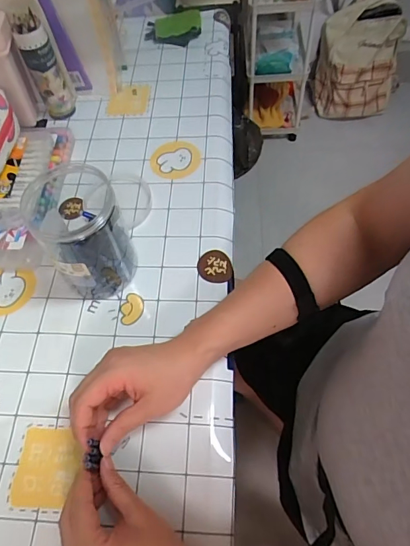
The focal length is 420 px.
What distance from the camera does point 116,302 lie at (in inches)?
21.44

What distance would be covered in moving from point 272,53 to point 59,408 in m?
1.452

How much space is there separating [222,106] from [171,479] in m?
0.592

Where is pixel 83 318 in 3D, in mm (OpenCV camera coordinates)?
(-156, 58, 538)

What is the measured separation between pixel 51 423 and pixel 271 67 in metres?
1.426

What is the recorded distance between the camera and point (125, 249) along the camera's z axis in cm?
58.1

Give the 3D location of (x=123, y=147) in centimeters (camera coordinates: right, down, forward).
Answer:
(-13.6, -21.0, 68.6)

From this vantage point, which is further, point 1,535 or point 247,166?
point 247,166

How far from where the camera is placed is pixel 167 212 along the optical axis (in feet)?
2.023

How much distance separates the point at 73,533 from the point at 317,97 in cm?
179.1

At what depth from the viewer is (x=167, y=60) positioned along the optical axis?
2.687ft

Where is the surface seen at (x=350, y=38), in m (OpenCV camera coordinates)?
(0.564, -0.909, 1.597)

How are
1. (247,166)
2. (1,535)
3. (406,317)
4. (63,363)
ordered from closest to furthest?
(406,317) → (1,535) → (63,363) → (247,166)

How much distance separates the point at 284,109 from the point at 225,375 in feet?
5.037

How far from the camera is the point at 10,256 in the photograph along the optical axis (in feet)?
1.847

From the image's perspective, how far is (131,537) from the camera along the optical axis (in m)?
0.361

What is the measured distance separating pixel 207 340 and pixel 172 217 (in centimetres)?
23.2

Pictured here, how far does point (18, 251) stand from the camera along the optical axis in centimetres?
56.1

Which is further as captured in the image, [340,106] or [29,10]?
[340,106]

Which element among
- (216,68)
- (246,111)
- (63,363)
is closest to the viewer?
(63,363)

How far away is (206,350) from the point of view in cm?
44.2

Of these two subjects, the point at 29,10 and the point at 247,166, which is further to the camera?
the point at 247,166

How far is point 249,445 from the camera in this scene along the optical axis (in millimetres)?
1135
